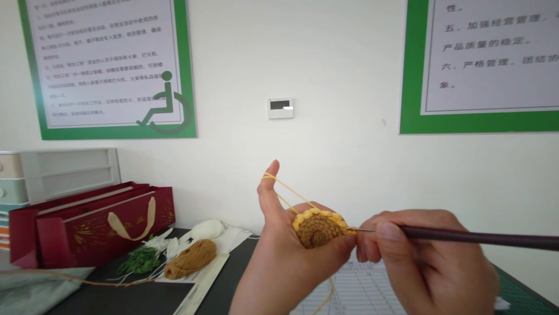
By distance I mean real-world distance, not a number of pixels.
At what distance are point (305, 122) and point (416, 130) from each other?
1.066 feet

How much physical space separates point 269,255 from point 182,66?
28.09 inches

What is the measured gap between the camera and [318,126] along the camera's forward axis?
1.587 ft

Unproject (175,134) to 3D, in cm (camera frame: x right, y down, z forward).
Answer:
(-40.0, -11.7, 58.3)

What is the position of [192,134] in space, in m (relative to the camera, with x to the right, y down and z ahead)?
(-0.327, -0.117, 0.570)

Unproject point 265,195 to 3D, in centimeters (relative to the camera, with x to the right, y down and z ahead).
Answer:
(-1.5, 5.2, 16.7)

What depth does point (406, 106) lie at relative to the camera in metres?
0.426

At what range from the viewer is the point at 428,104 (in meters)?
0.414

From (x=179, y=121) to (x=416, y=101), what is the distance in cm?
77.6

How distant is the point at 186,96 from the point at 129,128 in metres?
0.316

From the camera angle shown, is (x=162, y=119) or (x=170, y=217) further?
(x=170, y=217)

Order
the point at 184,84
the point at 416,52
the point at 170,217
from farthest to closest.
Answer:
the point at 170,217, the point at 184,84, the point at 416,52

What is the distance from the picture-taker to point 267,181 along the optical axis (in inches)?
6.90

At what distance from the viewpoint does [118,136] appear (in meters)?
0.640

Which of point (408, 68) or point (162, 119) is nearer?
point (408, 68)

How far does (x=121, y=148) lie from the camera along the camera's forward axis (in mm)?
654

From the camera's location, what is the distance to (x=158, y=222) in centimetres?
62.0

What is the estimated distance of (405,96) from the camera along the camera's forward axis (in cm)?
41.9

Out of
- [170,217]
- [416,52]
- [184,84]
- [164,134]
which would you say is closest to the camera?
[416,52]

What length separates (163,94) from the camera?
1.767ft

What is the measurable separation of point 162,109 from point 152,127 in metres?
0.105

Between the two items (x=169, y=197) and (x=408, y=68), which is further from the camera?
(x=169, y=197)

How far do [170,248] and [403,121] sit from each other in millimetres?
881
